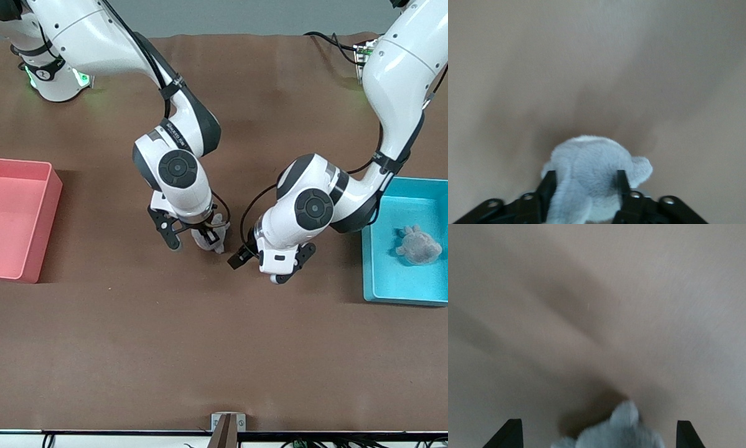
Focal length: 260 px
Distance of point <703, 228> from the lens, in centimetres?
18.2 cm

How far does the camera sit from point <714, 383>, in centimetres?
24.4 cm

What's the depth of point <730, 298> in this frame, in centimetres?
20.7 cm

What's the difference between how far point <545, 442> is and how far point <494, 352> is from the camera, in centimetres?
4.7 cm

Estimate the distance from the camera to point <681, 405>. Report lengths in centimetres.
25.3 cm

